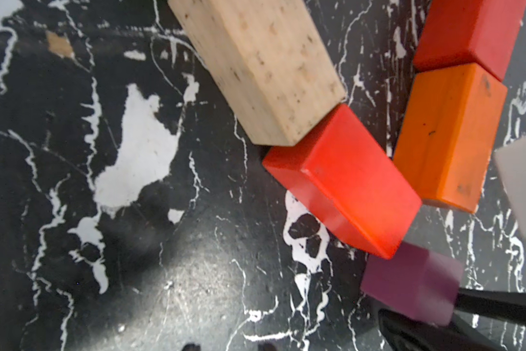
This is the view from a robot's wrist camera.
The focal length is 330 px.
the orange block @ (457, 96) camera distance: 14.3cm.
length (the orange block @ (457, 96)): 6.0cm.
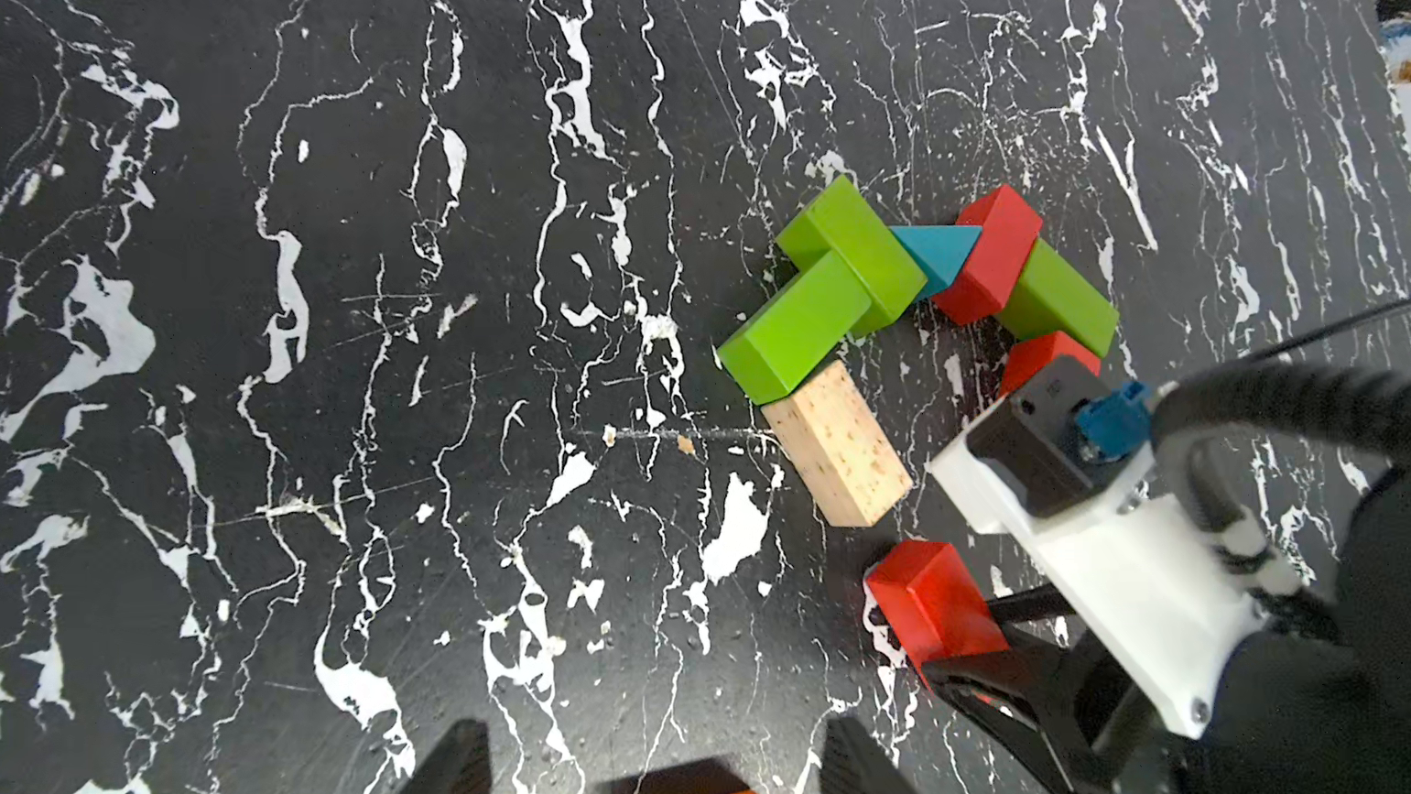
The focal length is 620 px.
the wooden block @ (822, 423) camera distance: 24.7cm.
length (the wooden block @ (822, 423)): 5.9cm.
